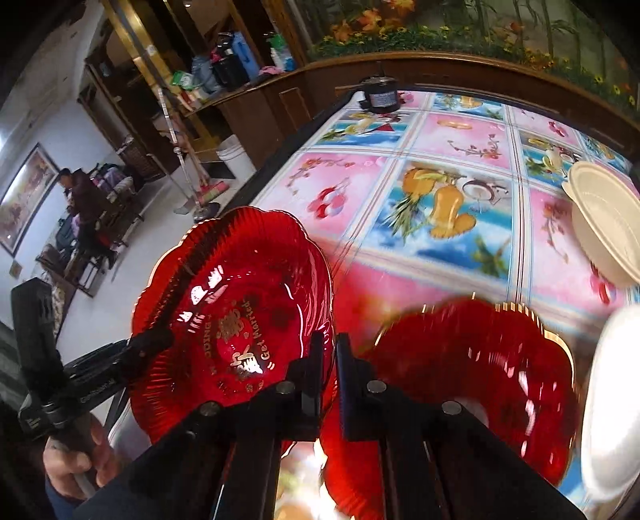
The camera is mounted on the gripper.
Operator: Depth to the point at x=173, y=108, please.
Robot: 133.7 cm
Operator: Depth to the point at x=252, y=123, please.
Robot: 121.5 cm
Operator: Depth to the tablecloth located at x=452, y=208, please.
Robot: 19.7 cm
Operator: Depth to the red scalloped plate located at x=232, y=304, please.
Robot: 20.3 cm
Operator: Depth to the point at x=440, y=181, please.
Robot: 21.8 cm
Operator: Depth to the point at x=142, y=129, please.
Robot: 216.3 cm
